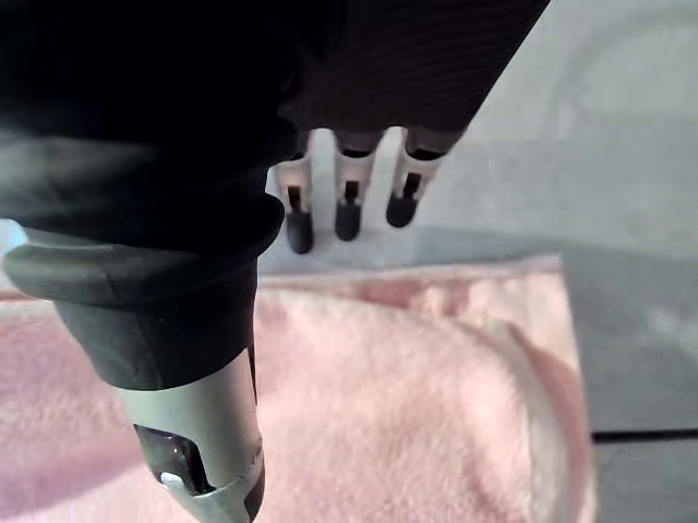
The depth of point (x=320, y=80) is 5.6 centimeters.
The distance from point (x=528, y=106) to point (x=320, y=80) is 16.2 centimeters.
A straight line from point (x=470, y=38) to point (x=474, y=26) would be 0.2 centimeters long.
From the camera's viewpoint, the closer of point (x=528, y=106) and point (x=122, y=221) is point (x=122, y=221).
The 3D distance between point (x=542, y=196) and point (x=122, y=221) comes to 20.3 centimeters.
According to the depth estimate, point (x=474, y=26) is 5.8 centimeters from the camera.
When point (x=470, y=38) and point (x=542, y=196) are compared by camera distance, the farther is point (x=542, y=196).
